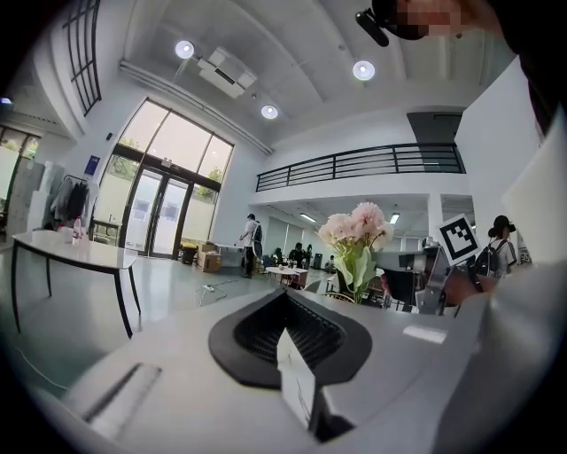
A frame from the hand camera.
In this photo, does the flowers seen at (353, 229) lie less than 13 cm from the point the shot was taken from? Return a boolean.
False
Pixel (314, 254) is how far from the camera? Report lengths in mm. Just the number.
6584
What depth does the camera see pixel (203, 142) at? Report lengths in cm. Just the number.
371.9
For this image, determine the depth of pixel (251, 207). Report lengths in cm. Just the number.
505.1
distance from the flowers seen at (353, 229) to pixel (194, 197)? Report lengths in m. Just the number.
4.624
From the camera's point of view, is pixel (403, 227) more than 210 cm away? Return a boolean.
True
